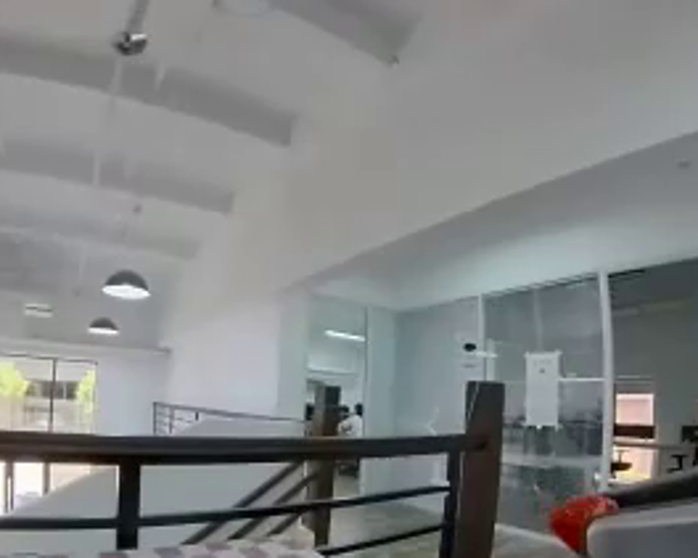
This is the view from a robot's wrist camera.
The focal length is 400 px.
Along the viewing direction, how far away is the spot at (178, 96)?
about 330 centimetres
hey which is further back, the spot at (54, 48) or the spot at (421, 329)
the spot at (421, 329)
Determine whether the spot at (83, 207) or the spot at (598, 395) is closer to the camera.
the spot at (598, 395)
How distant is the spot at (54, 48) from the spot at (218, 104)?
about 148 centimetres
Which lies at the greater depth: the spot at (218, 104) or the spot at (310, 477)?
the spot at (218, 104)
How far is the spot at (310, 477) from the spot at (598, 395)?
about 250 centimetres
